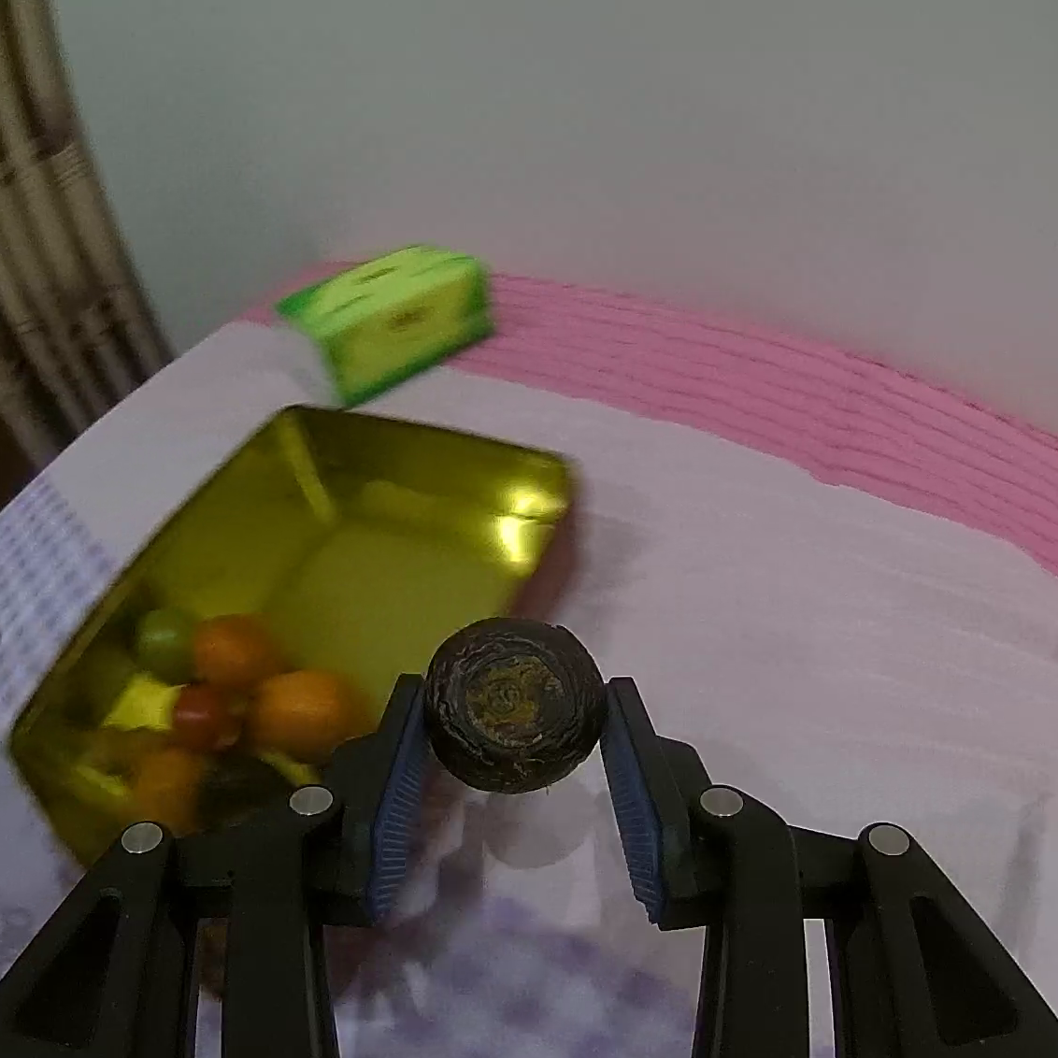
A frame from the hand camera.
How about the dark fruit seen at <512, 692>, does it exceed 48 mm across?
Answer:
no
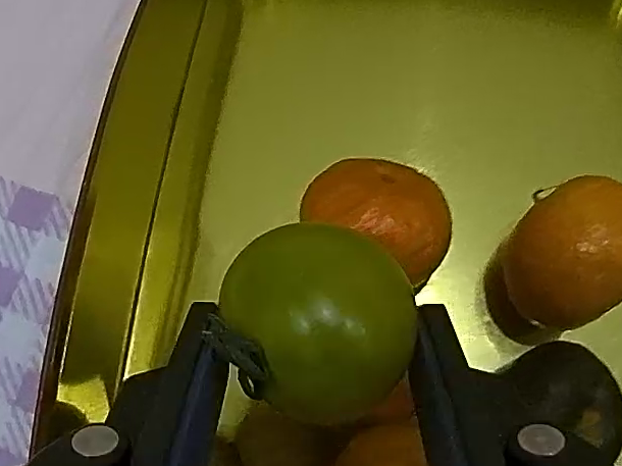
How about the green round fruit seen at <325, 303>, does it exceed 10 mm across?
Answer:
yes
